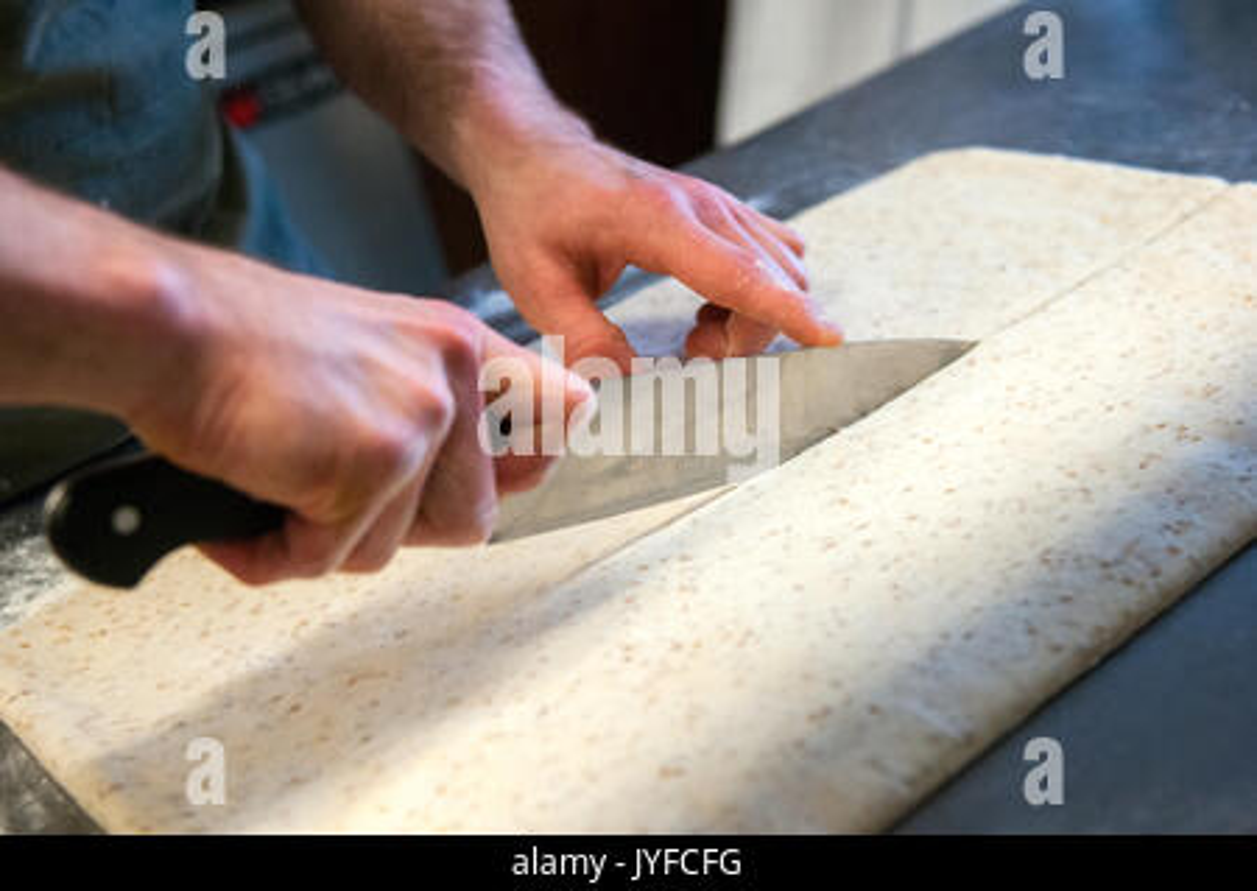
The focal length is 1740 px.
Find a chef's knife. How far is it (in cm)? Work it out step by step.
Pixel: (582, 484)
Opposite edges: (54, 543), (967, 350)
Size in the image = sqrt((967 - 54)**2 + (543 - 350)**2) = 933 px
Actual size ~ 32.0 cm
Depth = focal length * actual size / size in the image = 1740 * 32.0 / 933 = 59.7 cm
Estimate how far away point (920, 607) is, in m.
0.546
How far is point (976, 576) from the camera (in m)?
0.552
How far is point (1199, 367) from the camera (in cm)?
61.6
